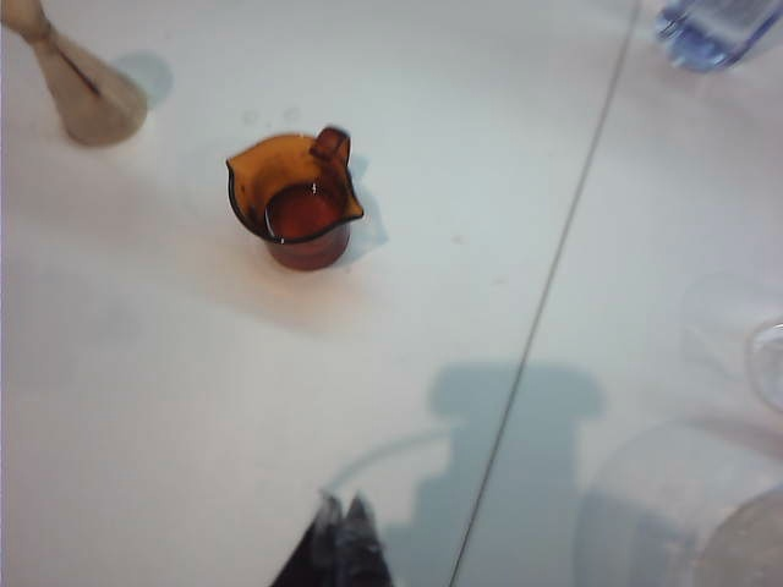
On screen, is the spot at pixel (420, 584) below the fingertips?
yes
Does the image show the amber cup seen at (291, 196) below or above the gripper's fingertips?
above
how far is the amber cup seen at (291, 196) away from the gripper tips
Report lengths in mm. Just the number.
246
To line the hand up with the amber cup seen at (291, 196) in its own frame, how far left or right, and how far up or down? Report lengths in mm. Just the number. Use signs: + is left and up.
(57, -38)
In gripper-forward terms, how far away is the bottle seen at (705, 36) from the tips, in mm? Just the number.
322
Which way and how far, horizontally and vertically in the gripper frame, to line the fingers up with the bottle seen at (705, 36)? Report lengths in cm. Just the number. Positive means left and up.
(-19.4, 3.6)
